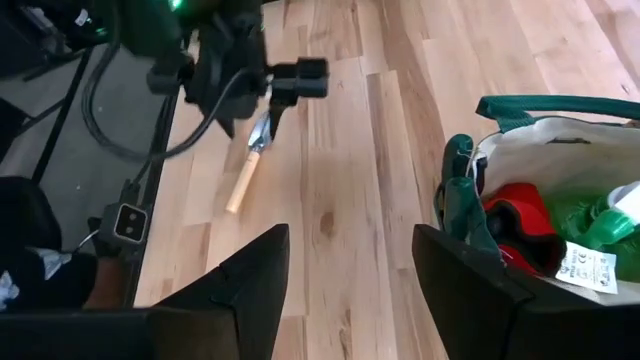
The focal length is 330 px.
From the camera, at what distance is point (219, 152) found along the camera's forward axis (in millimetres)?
476

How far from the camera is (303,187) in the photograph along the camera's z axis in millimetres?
420

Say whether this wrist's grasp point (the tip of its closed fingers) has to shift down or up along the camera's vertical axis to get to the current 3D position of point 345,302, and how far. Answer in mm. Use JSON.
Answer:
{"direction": "down", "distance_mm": 113}

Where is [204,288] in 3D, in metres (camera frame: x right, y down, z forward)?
(-0.024, 0.021, 0.063)

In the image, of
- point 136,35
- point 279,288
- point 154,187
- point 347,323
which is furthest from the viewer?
point 154,187

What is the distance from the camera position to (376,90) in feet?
1.513

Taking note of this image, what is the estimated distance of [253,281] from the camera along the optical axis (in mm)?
67

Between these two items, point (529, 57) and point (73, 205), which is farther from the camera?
point (73, 205)

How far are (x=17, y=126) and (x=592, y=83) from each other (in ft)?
9.295

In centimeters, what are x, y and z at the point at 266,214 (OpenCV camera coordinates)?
(-7.6, 4.4, 41.5)

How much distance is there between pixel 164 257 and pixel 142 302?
0.191 feet

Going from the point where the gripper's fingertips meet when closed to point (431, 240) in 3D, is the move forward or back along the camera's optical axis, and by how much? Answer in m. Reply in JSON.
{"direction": "back", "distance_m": 0.020}

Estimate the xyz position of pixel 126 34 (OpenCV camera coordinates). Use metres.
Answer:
(-0.140, -0.102, 0.224)

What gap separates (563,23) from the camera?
43.9cm

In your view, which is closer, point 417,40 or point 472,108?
point 472,108

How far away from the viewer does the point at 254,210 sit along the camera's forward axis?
42.2 centimetres

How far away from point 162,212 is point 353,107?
30.7cm

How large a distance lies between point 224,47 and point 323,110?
20.2cm

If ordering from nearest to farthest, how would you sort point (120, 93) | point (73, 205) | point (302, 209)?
point (302, 209) → point (73, 205) → point (120, 93)

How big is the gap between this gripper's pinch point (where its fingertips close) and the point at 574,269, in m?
0.172

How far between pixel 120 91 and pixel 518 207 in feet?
7.590

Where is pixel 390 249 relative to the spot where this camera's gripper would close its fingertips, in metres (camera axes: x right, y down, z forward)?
(0.061, 0.059, 0.254)

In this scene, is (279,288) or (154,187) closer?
(279,288)

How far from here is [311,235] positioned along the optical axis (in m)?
0.390

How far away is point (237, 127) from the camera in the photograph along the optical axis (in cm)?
48.8

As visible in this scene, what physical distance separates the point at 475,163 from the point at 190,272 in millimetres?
354

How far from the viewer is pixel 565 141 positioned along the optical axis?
9.53 inches
